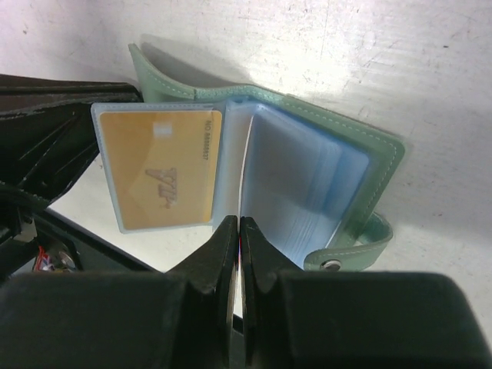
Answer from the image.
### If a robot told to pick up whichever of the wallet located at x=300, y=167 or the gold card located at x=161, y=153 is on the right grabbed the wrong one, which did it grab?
the gold card

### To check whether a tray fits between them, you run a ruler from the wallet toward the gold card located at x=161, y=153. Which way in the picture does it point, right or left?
left

